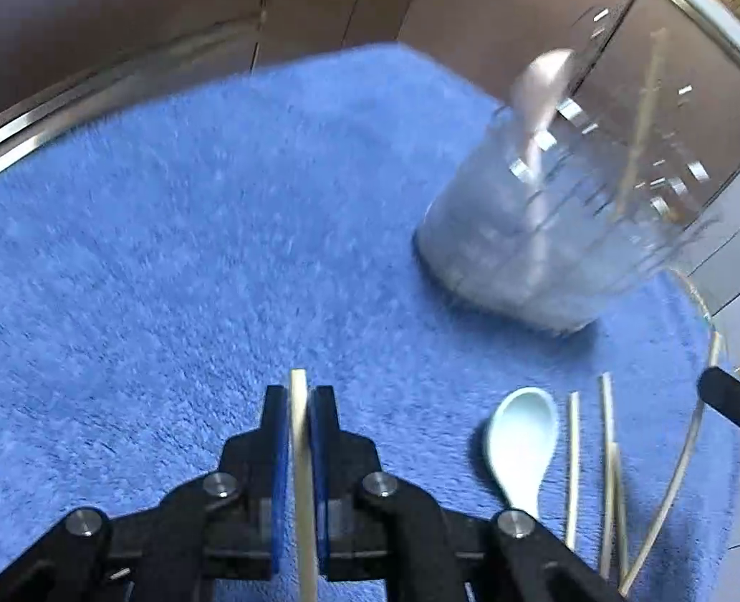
<question>Is a pale blue spoon in the frame?</question>
<answer>yes</answer>
<question>Any holder in view?</question>
<answer>yes</answer>
<question>How far is pixel 8,266 to the blue towel seen at 92,317 (centimetres)?</question>
<answer>5.8</answer>
